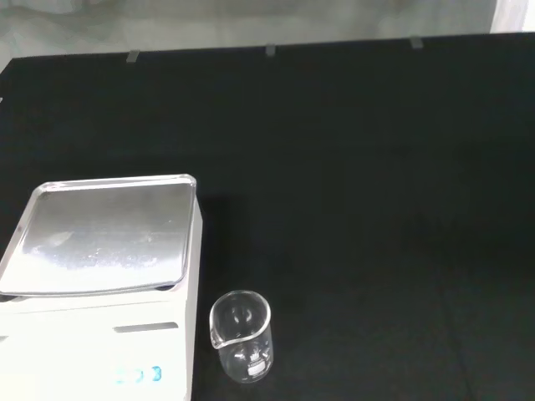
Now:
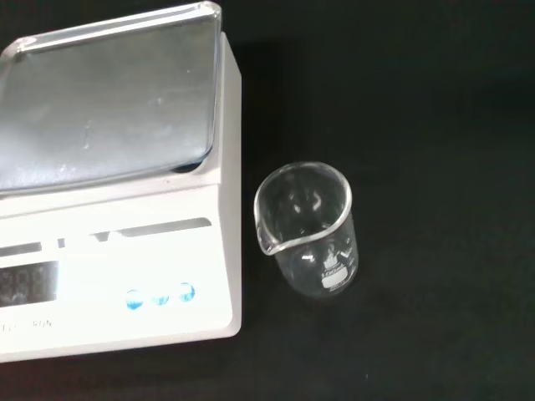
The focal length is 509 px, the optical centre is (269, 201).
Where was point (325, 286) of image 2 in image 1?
[250, 373]
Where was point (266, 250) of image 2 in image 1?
[215, 345]
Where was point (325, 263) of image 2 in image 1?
[251, 357]
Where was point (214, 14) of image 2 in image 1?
[190, 183]
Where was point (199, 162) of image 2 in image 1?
[174, 284]
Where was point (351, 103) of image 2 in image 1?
[277, 248]
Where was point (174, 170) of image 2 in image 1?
[156, 288]
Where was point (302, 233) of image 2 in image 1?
[238, 336]
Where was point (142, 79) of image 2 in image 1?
[137, 223]
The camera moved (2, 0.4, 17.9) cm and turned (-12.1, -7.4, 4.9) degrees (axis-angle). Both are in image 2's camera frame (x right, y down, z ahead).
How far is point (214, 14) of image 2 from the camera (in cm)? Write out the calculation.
Match in image 1: (190, 183)
Lens distortion: small
Without the rotation = (190, 183) rotated by (12.1, 7.4, -4.9) degrees = (249, 78)
Shift in y = 78 - 14 = 64 px
Pixels from centre = 78 - 201 = -123 px
Depth = (focal length * move down - pixels from centre * move ahead) / shift = (509 * 0.4 - (-123) * 17.9) / 64 = (203.6 - (-2201.7)) / 64 = 2405.3 / 64 = 37.6 cm
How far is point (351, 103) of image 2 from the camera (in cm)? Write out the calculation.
Match in image 1: (277, 248)
Lens distortion: small
Without the rotation = (277, 248) rotated by (12.1, 7.4, -4.9) degrees = (343, 136)
Shift in y = 136 - 103 = 33 px
Pixels from centre = 136 - 201 = -65 px
Depth = (focal length * move down - pixels from centre * move ahead) / shift = (509 * 0.4 - (-65) * 17.9) / 33 = (203.6 - (-1163.5)) / 33 = 1367.1 / 33 = 41.4 cm
